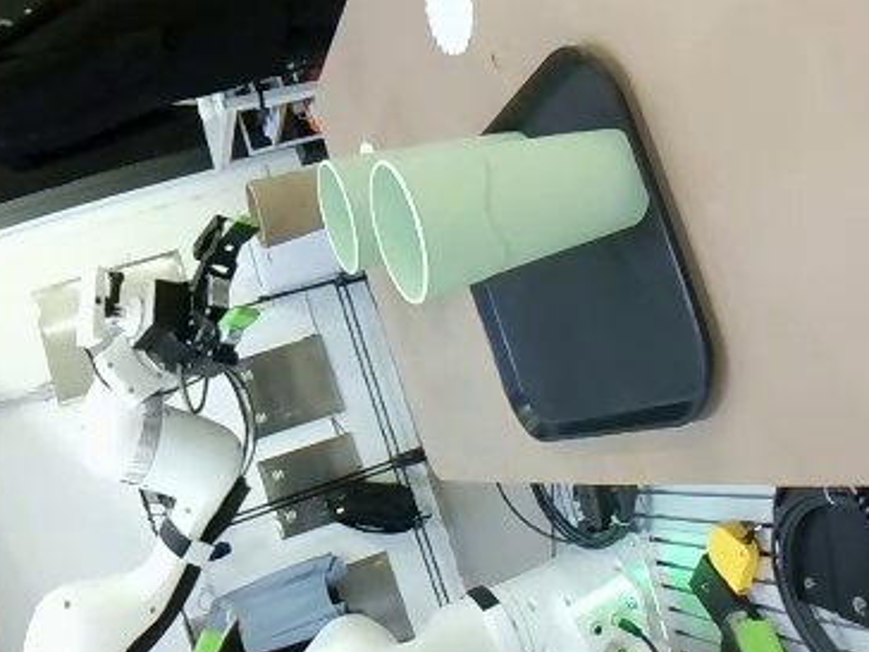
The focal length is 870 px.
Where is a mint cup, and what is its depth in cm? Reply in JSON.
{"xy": [466, 213], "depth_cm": 47.2}
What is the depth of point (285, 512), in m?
3.972
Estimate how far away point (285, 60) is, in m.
2.353
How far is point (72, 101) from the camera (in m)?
2.135
